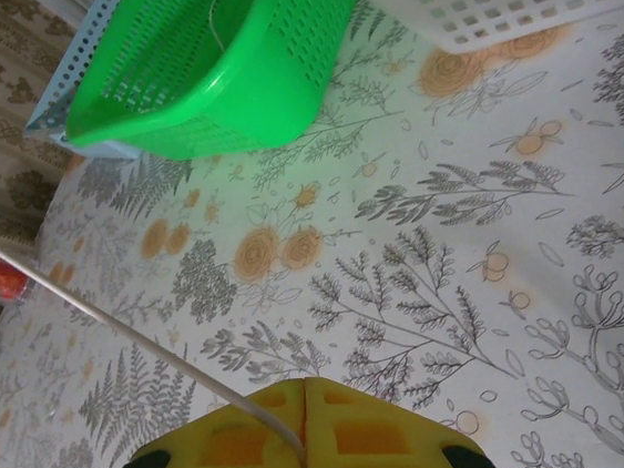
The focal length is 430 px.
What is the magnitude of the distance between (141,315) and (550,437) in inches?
12.17

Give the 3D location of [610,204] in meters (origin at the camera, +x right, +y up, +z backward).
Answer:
(0.120, 0.012, -0.176)

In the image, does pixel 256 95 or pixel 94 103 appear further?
pixel 94 103

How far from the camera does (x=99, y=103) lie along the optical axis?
1.302 feet

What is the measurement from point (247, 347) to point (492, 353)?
147mm

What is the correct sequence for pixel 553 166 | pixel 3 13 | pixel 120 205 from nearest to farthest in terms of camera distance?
pixel 553 166 < pixel 120 205 < pixel 3 13

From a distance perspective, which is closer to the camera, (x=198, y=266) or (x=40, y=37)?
(x=198, y=266)

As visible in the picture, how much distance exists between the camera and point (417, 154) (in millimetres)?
246

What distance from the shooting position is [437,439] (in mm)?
66

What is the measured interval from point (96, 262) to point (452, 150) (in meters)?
0.391

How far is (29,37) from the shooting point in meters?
0.694

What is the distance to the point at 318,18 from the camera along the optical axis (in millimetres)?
287

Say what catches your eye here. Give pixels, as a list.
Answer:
- cable (109, 323)

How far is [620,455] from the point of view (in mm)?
144

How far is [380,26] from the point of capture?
1.025 ft

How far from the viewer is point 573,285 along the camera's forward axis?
172 mm

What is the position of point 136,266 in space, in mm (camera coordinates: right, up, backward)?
(-164, -31, -400)

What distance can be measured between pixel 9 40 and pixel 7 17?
36 mm
